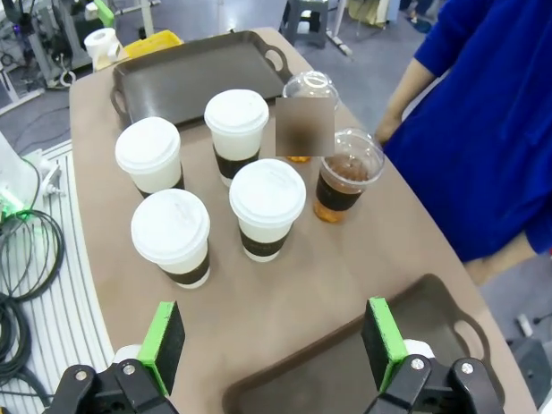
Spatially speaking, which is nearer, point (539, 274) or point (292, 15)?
point (539, 274)

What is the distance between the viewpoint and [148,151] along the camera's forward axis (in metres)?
0.387

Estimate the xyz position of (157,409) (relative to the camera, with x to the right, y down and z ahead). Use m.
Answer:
(-0.032, 0.053, 0.071)

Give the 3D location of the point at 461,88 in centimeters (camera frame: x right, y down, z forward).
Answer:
(33.2, -21.5, 49.3)

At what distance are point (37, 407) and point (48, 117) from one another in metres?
1.939

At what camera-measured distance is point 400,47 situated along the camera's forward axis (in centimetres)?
251.1

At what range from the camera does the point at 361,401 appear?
1.306ft

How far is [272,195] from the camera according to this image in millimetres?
366

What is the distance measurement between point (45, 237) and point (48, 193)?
0.391 feet

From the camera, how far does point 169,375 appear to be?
0.106 meters

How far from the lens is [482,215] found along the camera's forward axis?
1.761 feet

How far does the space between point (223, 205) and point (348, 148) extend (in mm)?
241

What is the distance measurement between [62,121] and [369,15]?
2.707 metres

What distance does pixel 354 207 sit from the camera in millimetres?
567

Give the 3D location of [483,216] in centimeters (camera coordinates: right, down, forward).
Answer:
(39.9, 1.6, 53.6)

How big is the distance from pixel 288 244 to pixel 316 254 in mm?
47

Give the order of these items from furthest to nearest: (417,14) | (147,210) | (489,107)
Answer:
1. (417,14)
2. (489,107)
3. (147,210)

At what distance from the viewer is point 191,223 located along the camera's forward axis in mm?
338

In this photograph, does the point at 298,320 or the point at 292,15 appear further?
the point at 292,15

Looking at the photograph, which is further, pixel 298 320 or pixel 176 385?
pixel 298 320

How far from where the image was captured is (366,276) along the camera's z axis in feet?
1.651

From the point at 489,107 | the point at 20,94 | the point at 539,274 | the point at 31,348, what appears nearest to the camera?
the point at 489,107

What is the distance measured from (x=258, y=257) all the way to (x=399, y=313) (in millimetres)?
241
